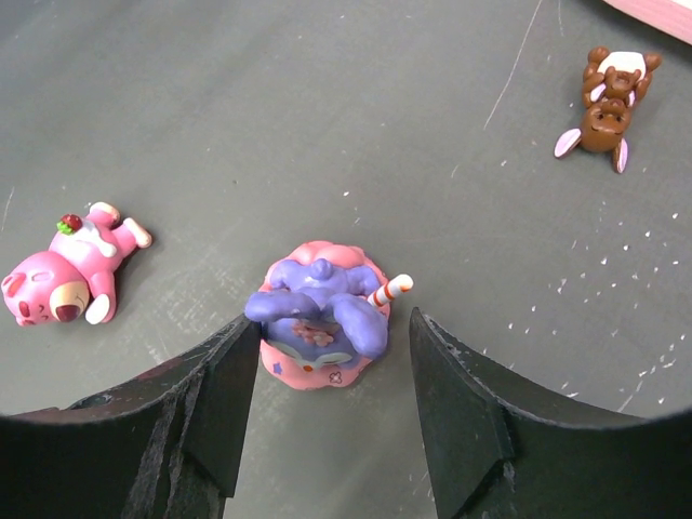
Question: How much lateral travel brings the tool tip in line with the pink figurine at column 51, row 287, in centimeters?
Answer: 12.4 centimeters to the left, approximately.

